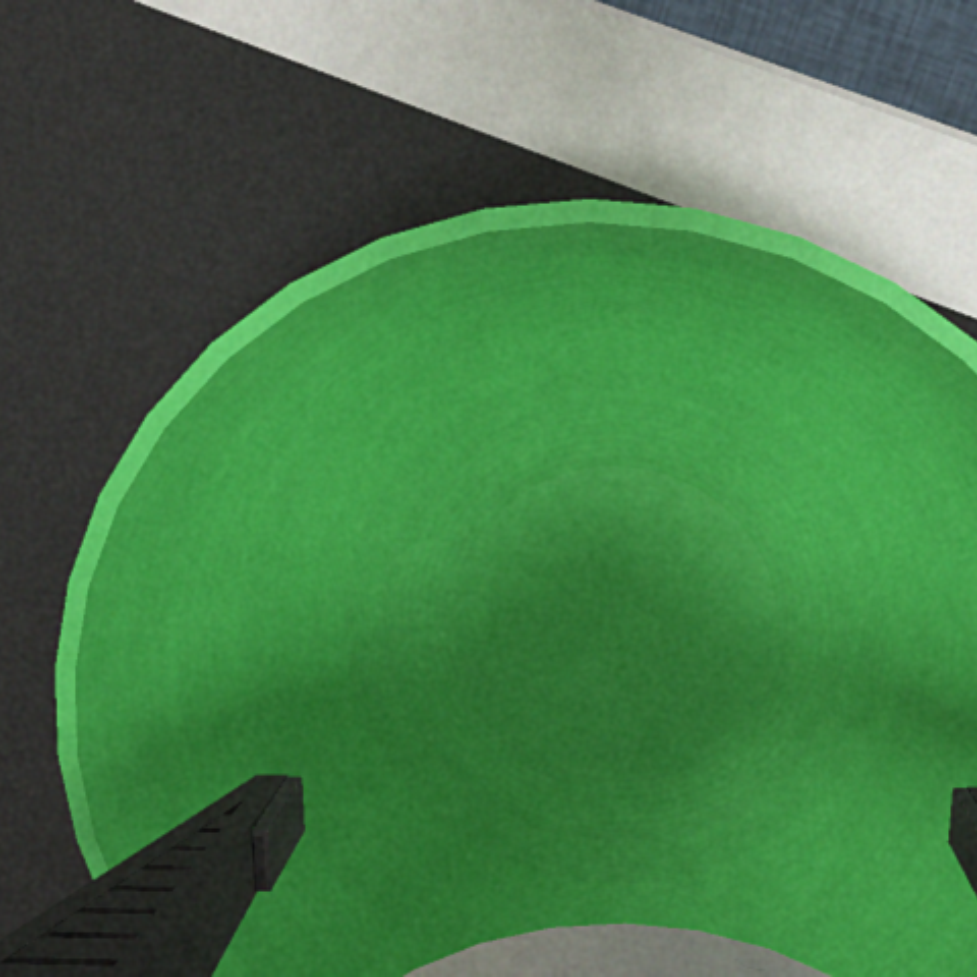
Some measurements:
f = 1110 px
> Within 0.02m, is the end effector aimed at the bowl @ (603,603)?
yes
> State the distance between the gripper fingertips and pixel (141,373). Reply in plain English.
My estimate: 0.138m.
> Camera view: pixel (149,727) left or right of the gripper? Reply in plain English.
I'd say left.
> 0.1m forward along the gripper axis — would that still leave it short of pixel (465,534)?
no
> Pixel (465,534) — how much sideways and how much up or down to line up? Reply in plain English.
Move 0.034m left and 0.023m up to align with pixel (465,534).
